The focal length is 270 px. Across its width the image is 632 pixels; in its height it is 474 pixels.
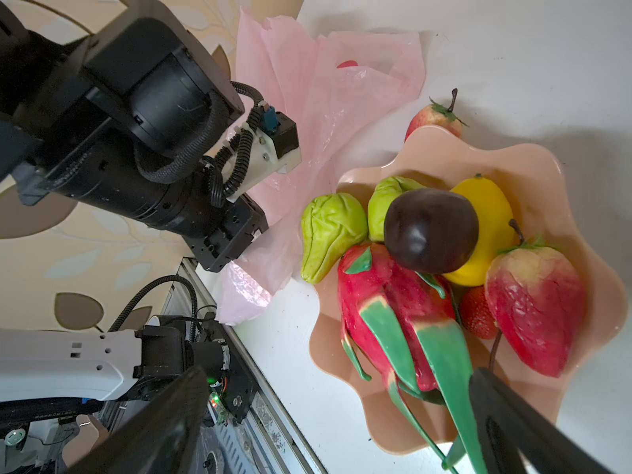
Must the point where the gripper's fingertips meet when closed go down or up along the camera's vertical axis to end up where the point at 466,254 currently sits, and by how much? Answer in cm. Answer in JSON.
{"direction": "up", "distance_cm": 3.7}

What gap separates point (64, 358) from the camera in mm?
319

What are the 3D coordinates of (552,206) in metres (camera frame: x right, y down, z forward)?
(0.168, -0.020, 0.174)

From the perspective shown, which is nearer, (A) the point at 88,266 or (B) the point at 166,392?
(B) the point at 166,392

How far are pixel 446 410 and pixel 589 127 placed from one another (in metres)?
0.25

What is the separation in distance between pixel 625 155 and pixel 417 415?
249mm

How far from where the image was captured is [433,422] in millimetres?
200

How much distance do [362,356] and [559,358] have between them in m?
0.13

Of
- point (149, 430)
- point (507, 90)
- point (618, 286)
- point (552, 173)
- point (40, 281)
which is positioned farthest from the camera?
point (40, 281)

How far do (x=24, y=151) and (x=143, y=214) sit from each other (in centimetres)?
7.3

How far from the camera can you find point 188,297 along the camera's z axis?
630 millimetres

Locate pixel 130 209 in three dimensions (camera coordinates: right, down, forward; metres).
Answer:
(-0.139, -0.019, 0.213)

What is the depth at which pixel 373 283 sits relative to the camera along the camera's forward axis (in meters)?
0.20

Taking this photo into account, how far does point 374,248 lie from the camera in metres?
0.23

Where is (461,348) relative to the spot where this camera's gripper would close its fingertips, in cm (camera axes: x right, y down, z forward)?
(8.9, 2.0, 7.3)

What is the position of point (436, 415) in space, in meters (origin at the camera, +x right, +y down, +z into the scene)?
(0.094, 0.130, 0.203)

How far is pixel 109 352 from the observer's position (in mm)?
351

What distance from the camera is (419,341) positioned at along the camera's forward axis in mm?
174

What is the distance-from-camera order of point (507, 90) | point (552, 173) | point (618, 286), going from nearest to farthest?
point (618, 286) < point (552, 173) < point (507, 90)

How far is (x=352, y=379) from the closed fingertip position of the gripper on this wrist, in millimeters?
178

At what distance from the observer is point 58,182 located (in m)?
0.17

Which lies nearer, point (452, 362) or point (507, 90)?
point (452, 362)

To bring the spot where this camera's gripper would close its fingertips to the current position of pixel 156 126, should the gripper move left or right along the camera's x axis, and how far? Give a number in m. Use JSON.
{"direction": "left", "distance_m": 0.100}

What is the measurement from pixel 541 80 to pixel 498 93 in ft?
0.12

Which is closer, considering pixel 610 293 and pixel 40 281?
pixel 610 293

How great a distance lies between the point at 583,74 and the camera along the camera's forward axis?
0.21 metres

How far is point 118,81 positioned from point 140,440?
6.42 inches
